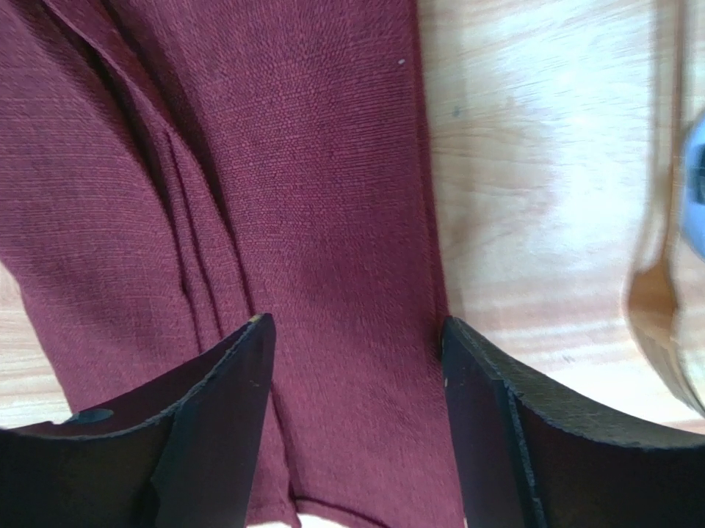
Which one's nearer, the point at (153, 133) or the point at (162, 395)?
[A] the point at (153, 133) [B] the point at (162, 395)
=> [B]
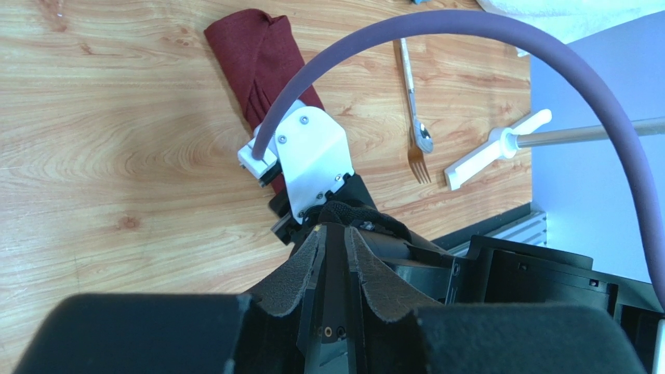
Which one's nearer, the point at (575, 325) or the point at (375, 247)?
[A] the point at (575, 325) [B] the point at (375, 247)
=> [A]
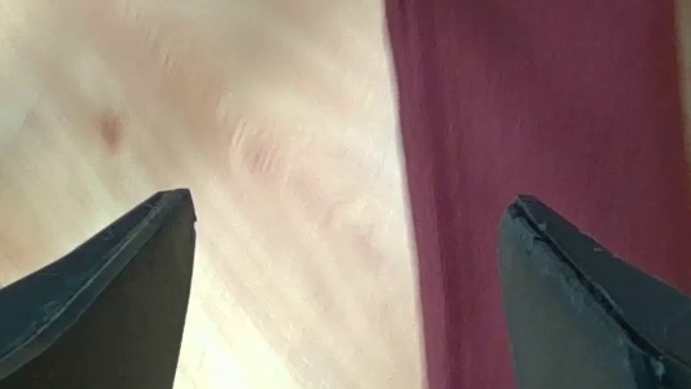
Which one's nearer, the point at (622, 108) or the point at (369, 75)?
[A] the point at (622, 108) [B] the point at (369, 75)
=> [A]
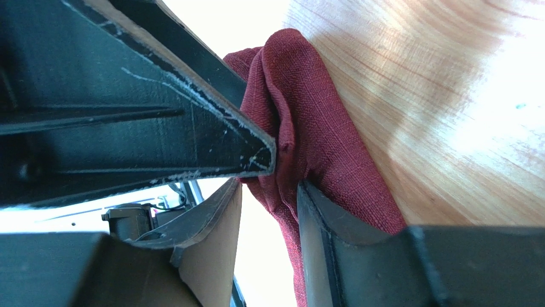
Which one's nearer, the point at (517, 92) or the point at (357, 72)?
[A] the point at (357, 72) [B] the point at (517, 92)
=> [B]
